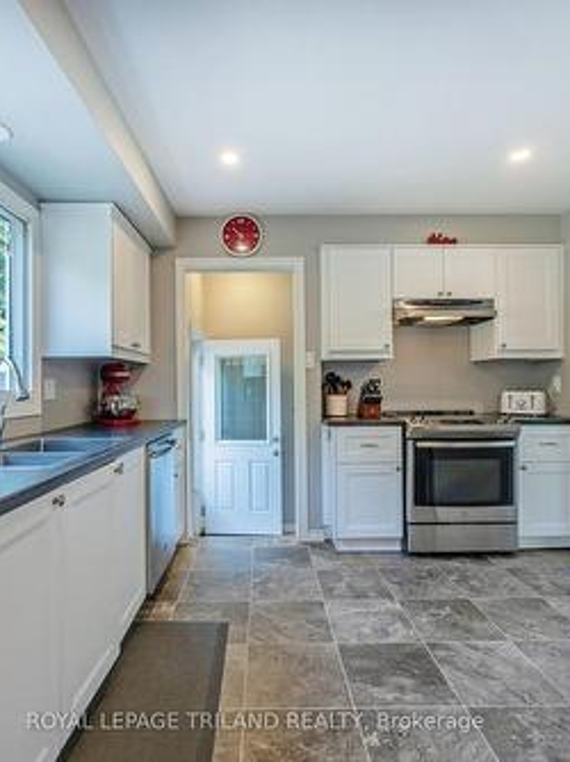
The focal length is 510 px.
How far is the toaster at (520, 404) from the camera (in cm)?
397.5
